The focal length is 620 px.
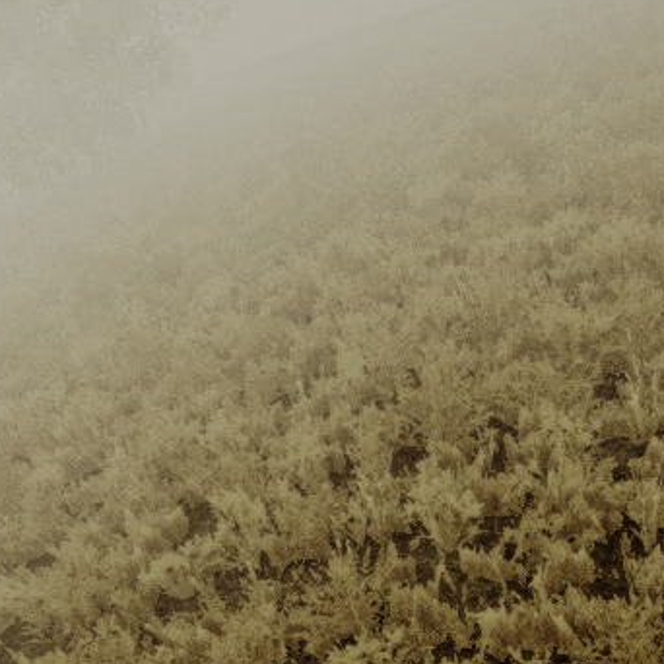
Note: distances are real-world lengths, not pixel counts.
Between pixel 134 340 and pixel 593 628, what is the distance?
20.1ft

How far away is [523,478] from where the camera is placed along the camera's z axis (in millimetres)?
4041

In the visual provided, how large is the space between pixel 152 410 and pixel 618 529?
4.29m

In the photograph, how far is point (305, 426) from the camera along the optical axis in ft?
16.8

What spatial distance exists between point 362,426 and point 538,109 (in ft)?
28.6

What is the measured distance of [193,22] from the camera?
28.4 metres

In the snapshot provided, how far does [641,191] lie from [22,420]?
706 centimetres

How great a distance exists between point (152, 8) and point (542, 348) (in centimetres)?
2437

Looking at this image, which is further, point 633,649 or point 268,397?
point 268,397

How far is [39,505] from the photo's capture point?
5.14 meters

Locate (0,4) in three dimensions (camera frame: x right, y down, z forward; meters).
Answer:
(-8.21, -7.91, 16.08)

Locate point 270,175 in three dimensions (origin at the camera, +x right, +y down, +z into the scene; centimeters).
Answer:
(-144, -340, 1462)

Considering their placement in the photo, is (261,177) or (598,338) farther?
(261,177)

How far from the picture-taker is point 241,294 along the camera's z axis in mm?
8621

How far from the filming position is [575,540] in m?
3.59

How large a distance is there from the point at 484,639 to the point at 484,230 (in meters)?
5.44

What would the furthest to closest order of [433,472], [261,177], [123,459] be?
1. [261,177]
2. [123,459]
3. [433,472]

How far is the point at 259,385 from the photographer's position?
6286mm

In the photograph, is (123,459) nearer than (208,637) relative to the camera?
No

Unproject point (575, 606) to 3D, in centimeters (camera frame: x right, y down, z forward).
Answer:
(126, 144, 315)

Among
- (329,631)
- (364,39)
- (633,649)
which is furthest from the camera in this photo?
(364,39)

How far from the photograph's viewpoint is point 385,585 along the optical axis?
11.6 ft
